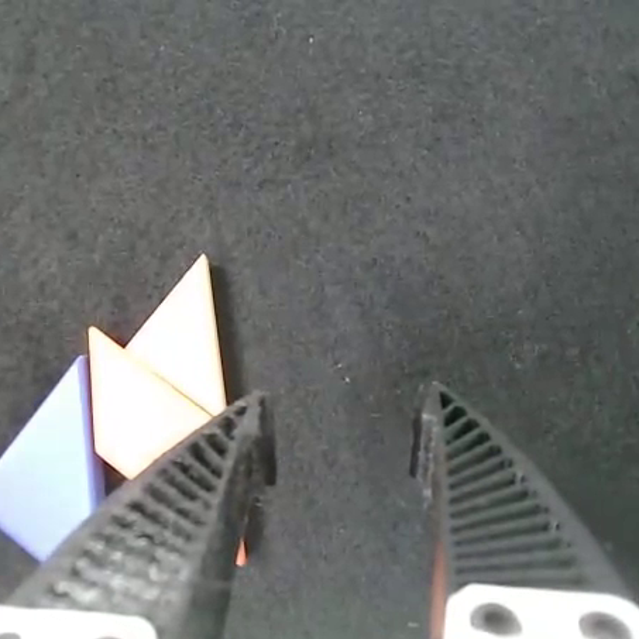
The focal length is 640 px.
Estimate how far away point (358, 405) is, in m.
0.176
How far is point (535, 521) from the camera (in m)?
0.094
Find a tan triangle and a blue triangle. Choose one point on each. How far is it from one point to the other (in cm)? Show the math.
Tan triangle: at (140, 415), depth ~ 17.1 cm
Blue triangle: at (43, 487), depth ~ 16.7 cm
Offset across the image ~ 3.0 cm
Depth offset = 17.1 - 16.7 = 0.4 cm
Total distance = sqrt(offset across the image**2 + depth offset**2) = sqrt(3.0**2 + 0.4**2) = 3.0 cm
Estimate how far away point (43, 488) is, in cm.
16.7
